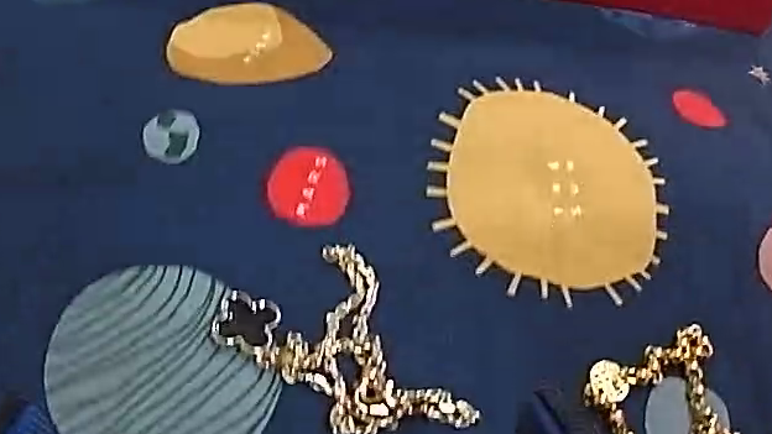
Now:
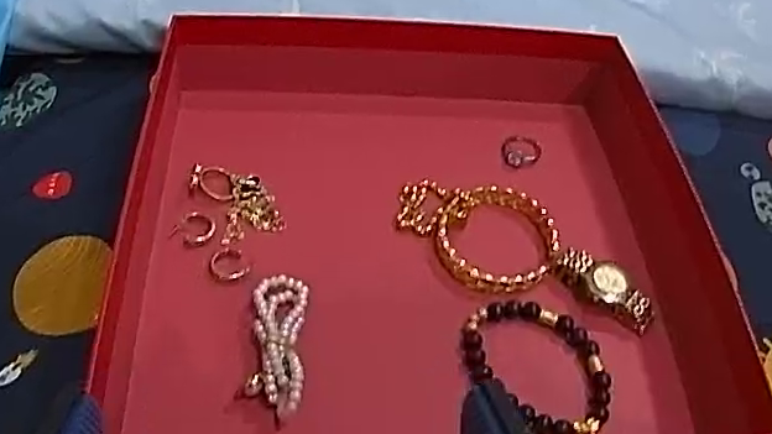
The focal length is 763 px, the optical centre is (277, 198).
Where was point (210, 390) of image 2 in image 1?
out of view
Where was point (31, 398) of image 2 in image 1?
out of view
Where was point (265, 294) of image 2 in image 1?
out of view
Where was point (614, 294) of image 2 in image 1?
out of view
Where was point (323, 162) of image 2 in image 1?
out of view
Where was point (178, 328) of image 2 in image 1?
out of view
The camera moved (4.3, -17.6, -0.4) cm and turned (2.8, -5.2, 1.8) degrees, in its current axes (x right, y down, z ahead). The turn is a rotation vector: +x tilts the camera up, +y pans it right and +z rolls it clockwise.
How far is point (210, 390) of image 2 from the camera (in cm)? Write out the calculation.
In image 1: out of view, so can't triangulate
Estimated depth ≈ 28.7 cm
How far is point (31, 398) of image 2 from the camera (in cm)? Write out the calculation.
In image 1: out of view, so can't triangulate
Estimated depth ≈ 28.1 cm
